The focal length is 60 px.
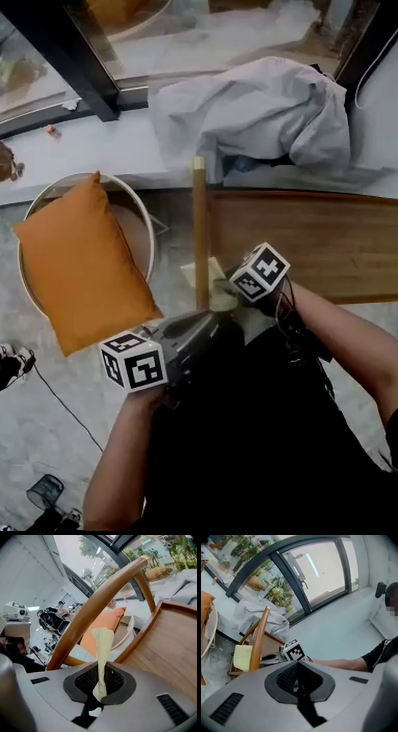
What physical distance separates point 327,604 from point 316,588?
0.293m

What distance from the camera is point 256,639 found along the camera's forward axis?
0.152 m

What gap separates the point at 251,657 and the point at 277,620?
649 mm

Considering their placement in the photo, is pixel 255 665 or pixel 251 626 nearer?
pixel 255 665

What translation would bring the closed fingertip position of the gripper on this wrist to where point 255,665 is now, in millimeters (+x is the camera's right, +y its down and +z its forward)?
(-112, 31, 3)

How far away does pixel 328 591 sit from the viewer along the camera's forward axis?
694 mm

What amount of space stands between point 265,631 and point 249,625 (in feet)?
0.941

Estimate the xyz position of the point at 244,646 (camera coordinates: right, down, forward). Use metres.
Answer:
(-0.163, 0.040, 0.131)

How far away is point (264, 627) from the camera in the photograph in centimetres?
19.4

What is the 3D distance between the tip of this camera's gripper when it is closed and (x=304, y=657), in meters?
0.097

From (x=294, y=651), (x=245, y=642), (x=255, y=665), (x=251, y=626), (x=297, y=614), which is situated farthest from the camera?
(x=297, y=614)

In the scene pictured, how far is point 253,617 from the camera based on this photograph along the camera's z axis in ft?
1.518

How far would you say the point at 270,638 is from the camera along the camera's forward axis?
38.4 centimetres

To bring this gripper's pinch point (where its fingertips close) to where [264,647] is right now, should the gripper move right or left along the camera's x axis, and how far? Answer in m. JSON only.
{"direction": "left", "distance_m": 0.209}

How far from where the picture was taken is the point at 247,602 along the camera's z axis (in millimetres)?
486

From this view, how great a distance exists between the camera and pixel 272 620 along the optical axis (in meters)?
0.632

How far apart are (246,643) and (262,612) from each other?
1.332 ft

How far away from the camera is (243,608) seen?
0.432m

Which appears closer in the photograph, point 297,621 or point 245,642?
point 245,642

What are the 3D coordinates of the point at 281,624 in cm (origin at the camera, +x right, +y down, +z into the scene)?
(-22.7, -11.8, 72.9)

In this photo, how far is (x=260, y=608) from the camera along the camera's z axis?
1.882 feet

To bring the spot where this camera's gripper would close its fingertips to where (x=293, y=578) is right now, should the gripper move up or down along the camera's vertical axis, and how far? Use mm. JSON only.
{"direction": "up", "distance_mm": 631}

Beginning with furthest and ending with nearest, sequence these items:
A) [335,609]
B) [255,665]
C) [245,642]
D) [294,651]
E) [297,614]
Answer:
[297,614] → [335,609] → [245,642] → [294,651] → [255,665]

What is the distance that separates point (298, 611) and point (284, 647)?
3.032 ft

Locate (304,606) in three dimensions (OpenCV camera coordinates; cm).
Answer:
(7.5, -38.5, 76.7)

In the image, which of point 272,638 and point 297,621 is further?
point 297,621

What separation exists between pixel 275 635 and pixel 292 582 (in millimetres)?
615
